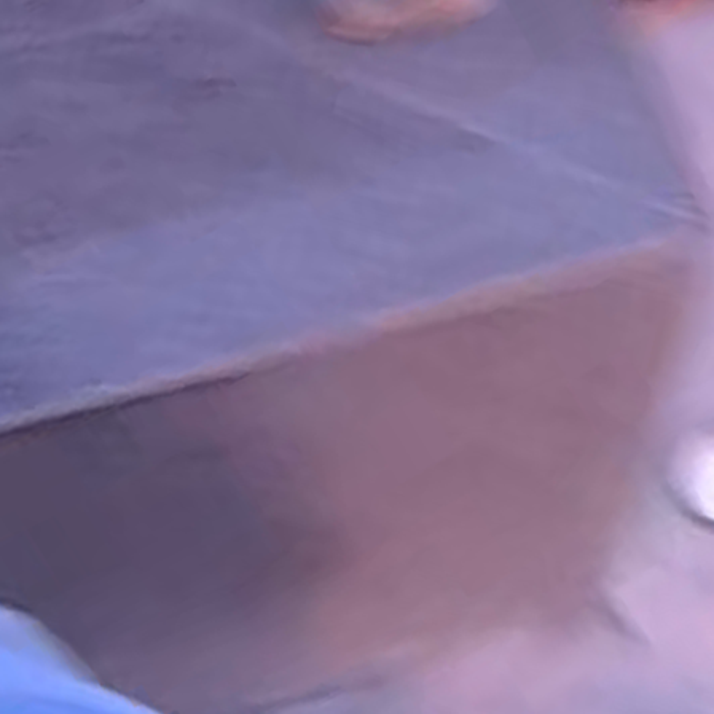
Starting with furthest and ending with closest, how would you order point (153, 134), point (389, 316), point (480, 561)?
point (480, 561) → point (153, 134) → point (389, 316)

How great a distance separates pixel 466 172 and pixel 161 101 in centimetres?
12.9

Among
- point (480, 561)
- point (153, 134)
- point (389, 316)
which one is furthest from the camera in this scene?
point (480, 561)

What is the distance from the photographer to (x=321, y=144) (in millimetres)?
540

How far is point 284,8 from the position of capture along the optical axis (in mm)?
564

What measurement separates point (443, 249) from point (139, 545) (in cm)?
21.3

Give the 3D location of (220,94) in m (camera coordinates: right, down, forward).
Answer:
(-0.055, -0.107, 0.553)

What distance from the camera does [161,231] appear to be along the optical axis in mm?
522

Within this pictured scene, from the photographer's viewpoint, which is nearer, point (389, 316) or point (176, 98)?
point (389, 316)

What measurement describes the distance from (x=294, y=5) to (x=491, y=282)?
6.10 inches

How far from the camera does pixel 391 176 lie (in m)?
0.530

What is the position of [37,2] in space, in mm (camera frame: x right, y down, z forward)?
(-135, -150, 588)

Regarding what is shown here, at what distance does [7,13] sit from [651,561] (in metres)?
0.547

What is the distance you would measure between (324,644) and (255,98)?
0.367m

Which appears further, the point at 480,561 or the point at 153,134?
the point at 480,561

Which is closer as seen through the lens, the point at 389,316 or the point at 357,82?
the point at 389,316

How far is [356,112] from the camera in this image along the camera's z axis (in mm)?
551

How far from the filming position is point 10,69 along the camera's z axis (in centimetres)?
57.1

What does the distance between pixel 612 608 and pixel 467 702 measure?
0.403ft

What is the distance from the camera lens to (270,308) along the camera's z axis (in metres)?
0.492

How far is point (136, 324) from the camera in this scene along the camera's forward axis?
0.501 meters

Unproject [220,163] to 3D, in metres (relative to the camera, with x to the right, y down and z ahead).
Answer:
(-0.054, -0.077, 0.536)

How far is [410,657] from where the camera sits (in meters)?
0.835
